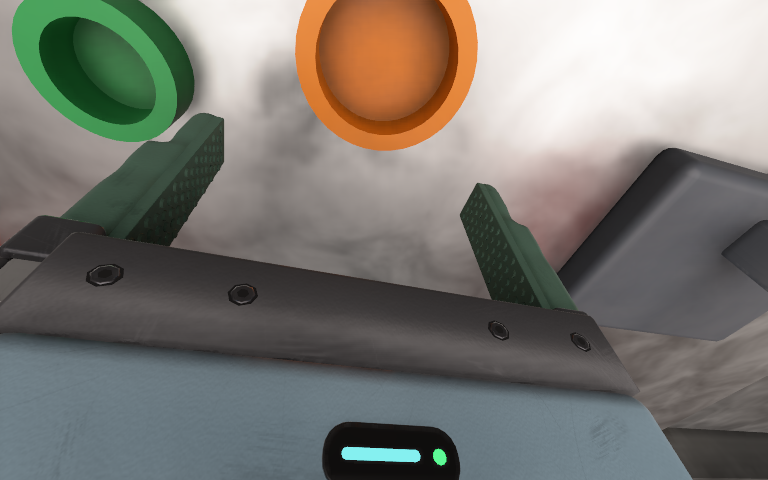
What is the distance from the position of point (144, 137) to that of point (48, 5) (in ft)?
0.17

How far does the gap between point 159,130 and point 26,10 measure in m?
0.05

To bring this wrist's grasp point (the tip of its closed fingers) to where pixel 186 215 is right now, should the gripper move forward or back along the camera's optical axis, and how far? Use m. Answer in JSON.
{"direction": "back", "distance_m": 0.041}

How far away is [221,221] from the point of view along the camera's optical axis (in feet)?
0.68

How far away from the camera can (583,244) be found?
237 millimetres

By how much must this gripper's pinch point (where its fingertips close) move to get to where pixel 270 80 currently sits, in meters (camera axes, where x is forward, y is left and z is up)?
(0.008, 0.041, 0.045)

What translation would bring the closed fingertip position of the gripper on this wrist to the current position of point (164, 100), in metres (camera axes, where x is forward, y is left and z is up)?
(-0.008, 0.081, 0.029)

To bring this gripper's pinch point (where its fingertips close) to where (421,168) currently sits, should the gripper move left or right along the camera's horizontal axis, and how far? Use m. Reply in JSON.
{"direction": "right", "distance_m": 0.034}

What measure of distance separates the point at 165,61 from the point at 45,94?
54 mm

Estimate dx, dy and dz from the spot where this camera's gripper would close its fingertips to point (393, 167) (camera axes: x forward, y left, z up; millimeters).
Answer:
(42, -18, 11)

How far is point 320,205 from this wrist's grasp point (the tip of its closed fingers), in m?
0.06

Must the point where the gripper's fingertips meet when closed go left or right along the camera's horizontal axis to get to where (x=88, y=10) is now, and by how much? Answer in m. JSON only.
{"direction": "left", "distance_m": 0.094}

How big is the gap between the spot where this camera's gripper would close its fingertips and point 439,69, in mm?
65

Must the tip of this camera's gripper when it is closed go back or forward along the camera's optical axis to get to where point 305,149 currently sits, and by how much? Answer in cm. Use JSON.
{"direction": "forward", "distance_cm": 3.1}

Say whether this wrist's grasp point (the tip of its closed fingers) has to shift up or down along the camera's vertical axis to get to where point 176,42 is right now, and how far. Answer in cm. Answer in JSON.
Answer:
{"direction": "up", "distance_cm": 5.4}

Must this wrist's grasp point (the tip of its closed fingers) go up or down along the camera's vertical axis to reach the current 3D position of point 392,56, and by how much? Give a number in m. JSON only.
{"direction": "up", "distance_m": 0.055}

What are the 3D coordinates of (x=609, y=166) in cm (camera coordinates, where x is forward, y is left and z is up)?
(20.0, -13.5, 4.4)

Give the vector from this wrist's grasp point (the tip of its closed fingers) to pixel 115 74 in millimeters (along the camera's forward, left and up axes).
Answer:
(3, 110, 45)

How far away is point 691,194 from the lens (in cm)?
18.6

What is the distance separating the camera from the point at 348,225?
216 millimetres
